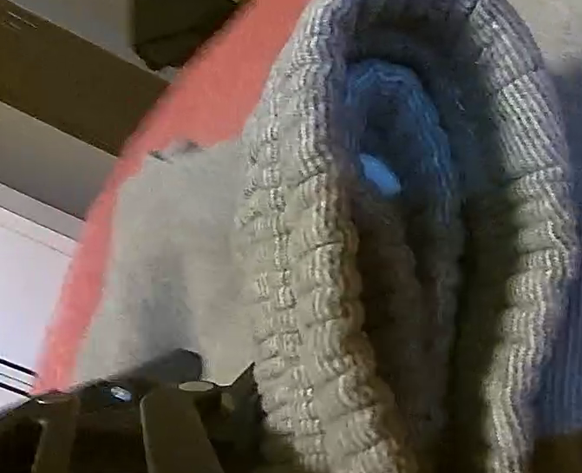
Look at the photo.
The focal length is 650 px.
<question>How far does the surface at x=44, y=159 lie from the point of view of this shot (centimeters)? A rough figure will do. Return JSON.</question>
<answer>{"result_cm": 346}</answer>
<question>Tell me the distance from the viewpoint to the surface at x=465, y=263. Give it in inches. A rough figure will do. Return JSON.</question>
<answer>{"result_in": 4}</answer>
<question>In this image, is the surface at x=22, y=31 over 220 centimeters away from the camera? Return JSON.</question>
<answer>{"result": true}</answer>
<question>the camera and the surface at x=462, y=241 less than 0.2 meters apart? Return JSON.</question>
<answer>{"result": true}</answer>
